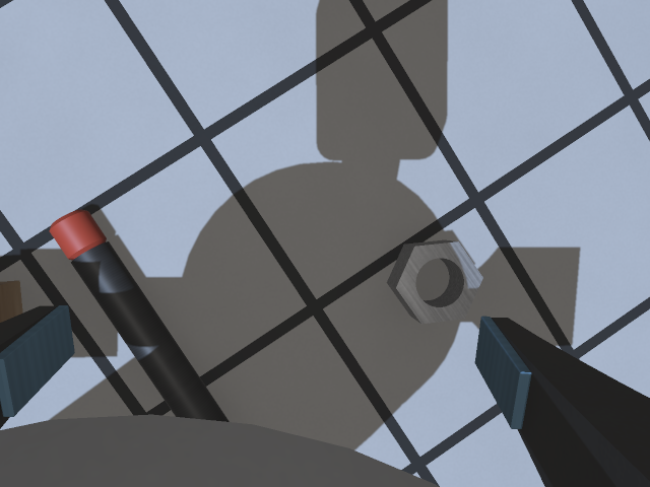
How far must the fingertips go to be at the nut at (454,291)?
Answer:
48 millimeters
Is the pen at (134,317) within a radius of 10 millimeters around the gripper fingertips? (yes/no)
Answer:
No
Say how far the tool tip is from pixel (116,97).
Answer:
70 millimeters
hmm, pixel (222,126)... left of my hand or right?
Answer:
Left
What's the distance from the claw tips to pixel (92,342)?
Answer:
50 millimeters
In the picture from the camera on the wrist, what's the up/down difference between pixel (222,126) and the gripper's direction line?
Answer:
43 millimeters up
how far do I still have to push forward to be even with pixel (222,126)
Answer:
29 millimeters
